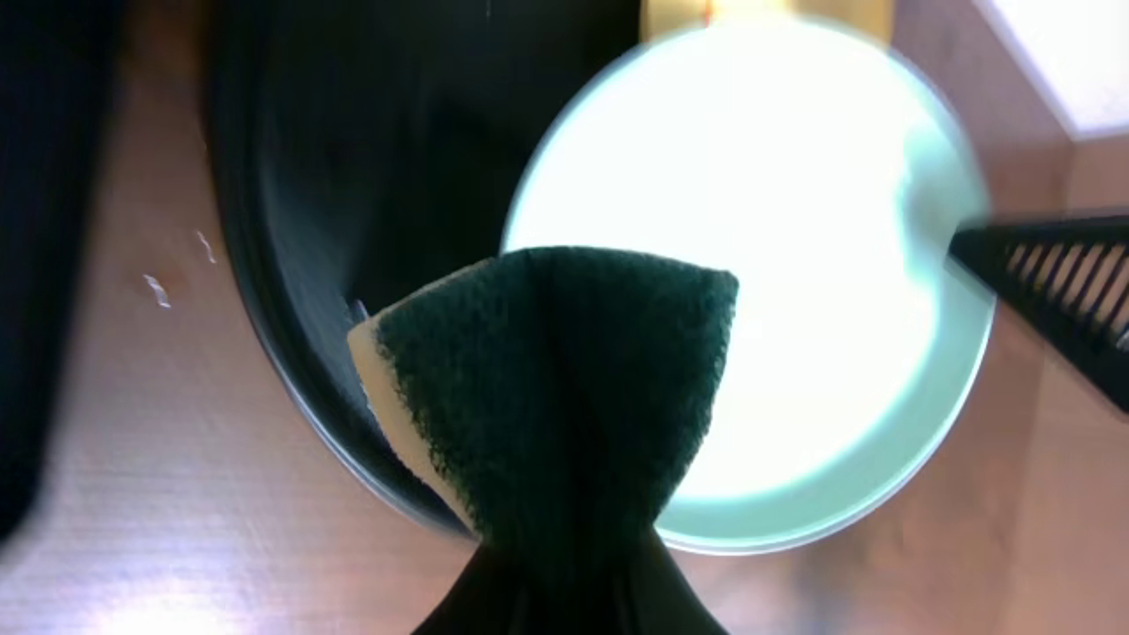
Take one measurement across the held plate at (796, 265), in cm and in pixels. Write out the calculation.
Real size ≈ 19.1 cm
Edges: (650, 44), (898, 489)
Size in the image = √((898 − 650)² + (489 − 44)²) = 509 px
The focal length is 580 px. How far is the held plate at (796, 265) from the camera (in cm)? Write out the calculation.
Distance from the camera = focal length × real size ÷ size in the image = 580 × 19.1 ÷ 509 = 21.8 cm
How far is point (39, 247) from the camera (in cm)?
16.4
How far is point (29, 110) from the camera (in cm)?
15.9
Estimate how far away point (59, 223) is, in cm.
16.6
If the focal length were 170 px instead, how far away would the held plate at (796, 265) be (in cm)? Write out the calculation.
Distance from the camera = focal length × real size ÷ size in the image = 170 × 19.1 ÷ 509 = 6.4 cm
